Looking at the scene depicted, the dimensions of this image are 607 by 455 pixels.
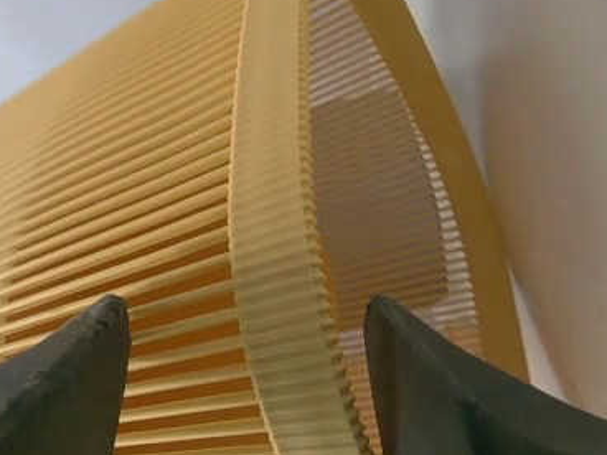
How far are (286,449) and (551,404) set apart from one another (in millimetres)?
53

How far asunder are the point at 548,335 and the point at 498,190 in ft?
0.258

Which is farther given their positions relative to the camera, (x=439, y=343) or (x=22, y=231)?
(x=22, y=231)

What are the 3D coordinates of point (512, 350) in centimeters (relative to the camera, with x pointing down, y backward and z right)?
(6.3, -33.6, 10.6)

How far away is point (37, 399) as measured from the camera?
0.084 metres

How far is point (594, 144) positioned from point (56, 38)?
687 mm

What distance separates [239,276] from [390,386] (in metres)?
0.036

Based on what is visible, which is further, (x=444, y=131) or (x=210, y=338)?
(x=444, y=131)

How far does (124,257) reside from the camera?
0.464 ft

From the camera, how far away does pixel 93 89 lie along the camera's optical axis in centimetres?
18.4

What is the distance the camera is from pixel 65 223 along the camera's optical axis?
0.155 meters

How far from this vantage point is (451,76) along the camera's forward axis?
39.4 centimetres

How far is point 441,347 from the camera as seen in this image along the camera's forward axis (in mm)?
110

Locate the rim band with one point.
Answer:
(294, 243)

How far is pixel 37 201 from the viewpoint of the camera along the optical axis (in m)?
0.167

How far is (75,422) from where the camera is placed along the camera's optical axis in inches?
3.95

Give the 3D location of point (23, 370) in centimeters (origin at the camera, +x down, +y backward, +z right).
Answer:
(2.1, -9.3, -4.2)

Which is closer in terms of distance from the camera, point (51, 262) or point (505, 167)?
point (51, 262)
